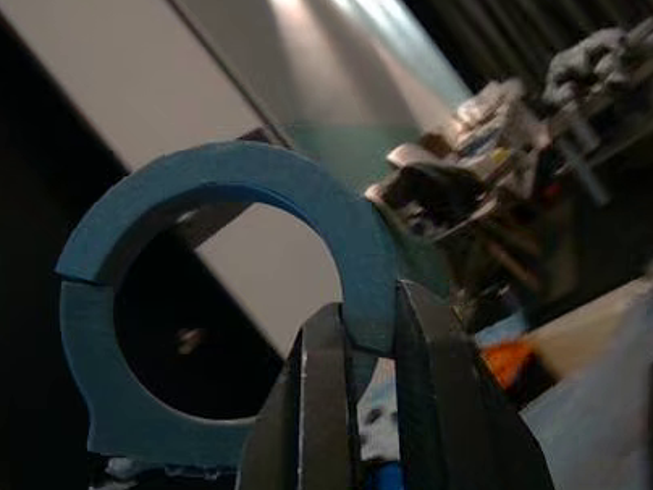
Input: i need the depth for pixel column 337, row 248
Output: 10.8 centimetres.
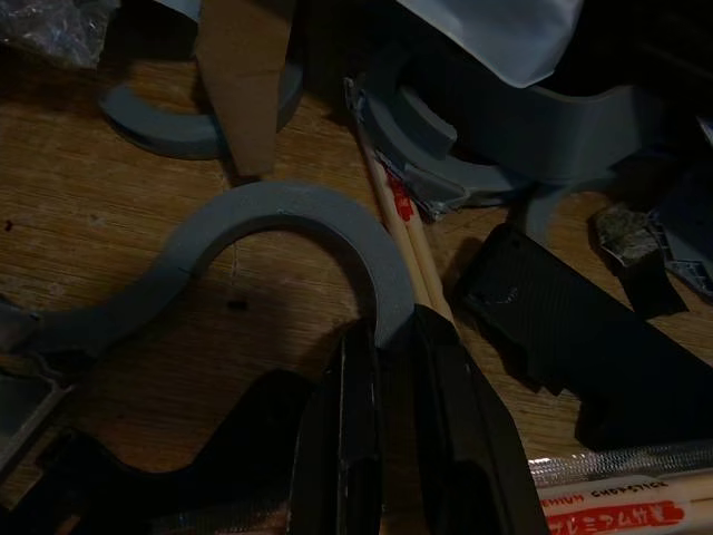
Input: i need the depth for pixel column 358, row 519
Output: 6.4 centimetres.
